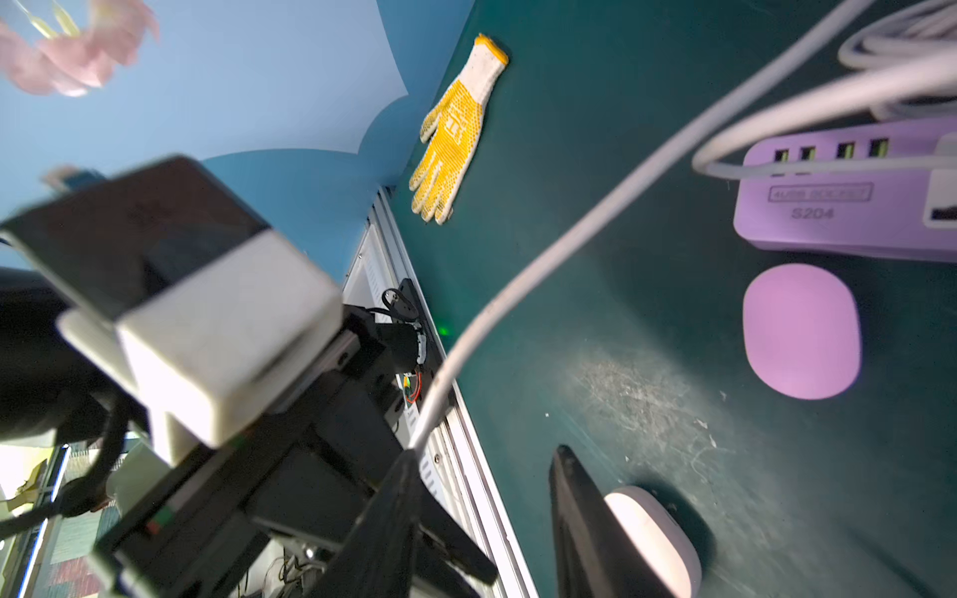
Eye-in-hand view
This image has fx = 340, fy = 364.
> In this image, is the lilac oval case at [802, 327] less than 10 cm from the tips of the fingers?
no
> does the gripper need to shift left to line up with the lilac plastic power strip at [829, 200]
no
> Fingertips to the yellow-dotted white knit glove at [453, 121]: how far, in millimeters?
about 424 mm
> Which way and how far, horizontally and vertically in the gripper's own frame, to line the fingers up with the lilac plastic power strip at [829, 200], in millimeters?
156 mm to the right, 50 mm up
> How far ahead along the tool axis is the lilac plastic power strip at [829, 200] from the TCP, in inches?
about 3.5 in
